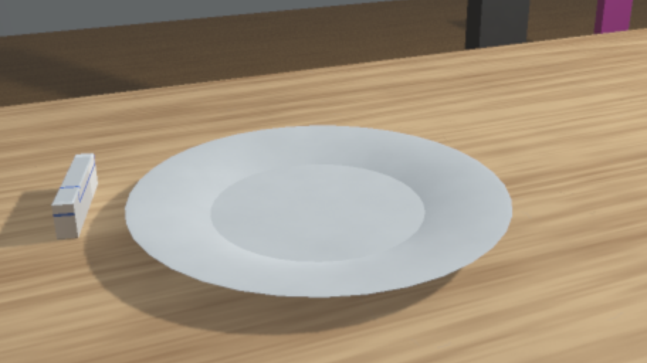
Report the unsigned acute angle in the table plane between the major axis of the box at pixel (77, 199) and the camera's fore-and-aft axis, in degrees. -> Approx. 9°.
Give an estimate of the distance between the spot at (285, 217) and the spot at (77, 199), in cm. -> Approx. 11.5 cm.
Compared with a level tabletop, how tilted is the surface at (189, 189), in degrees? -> Approx. 15°.
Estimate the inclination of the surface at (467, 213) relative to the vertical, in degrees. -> Approx. 80°.
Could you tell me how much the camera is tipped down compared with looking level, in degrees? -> Approx. 25°.
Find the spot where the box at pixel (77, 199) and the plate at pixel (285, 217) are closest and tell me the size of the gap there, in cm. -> Approx. 2.6 cm.
